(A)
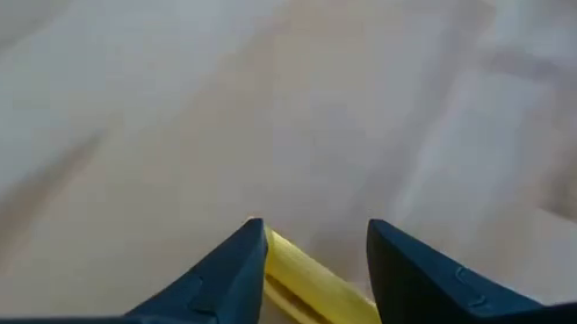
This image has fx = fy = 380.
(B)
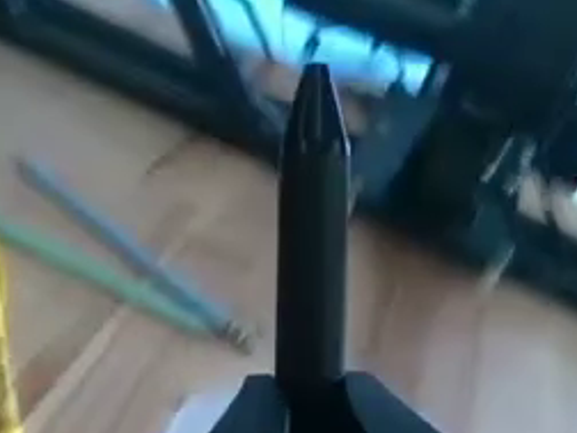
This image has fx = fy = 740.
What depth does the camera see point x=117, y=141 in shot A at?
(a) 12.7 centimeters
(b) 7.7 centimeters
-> a
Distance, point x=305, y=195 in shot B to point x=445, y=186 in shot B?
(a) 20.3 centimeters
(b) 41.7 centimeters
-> b
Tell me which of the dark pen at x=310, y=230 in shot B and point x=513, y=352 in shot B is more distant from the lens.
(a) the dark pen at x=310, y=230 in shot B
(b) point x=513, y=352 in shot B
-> b
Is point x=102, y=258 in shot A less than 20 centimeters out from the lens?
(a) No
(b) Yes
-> b
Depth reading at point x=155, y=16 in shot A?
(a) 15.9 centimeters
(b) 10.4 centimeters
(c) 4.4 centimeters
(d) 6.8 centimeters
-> a
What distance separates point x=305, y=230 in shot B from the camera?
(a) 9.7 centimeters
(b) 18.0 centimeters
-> a
